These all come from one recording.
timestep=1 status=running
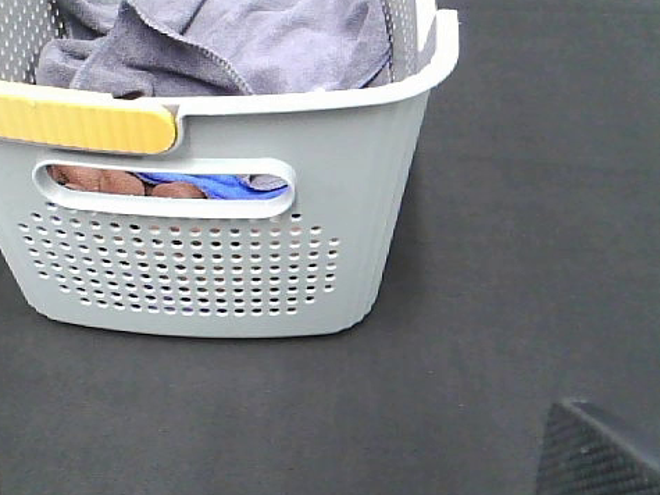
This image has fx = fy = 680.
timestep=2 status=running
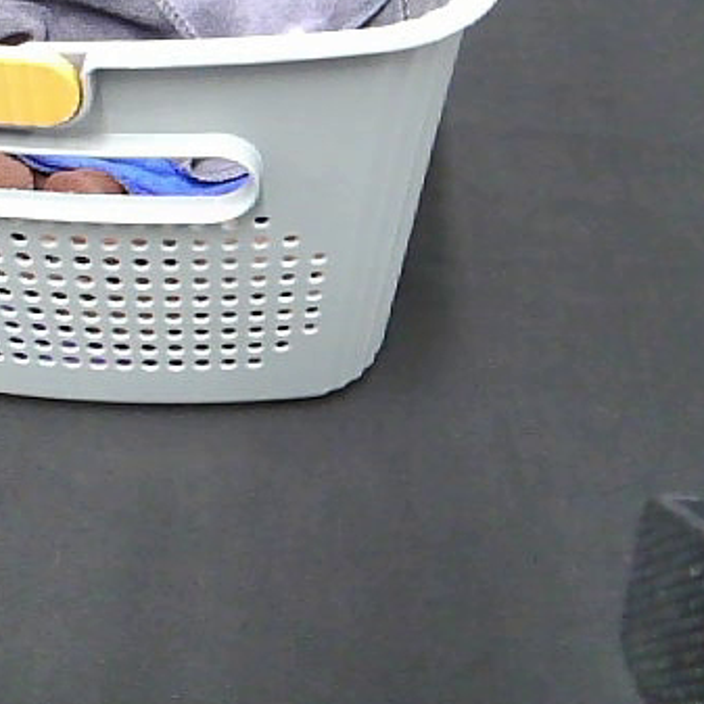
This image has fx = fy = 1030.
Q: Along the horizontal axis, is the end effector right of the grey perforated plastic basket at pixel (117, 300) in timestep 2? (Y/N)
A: Y
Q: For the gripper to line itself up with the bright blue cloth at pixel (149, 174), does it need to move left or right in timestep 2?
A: Left
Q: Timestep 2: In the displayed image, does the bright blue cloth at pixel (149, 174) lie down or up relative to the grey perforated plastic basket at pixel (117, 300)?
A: Up
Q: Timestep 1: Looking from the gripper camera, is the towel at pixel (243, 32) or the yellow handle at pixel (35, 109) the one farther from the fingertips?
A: The towel
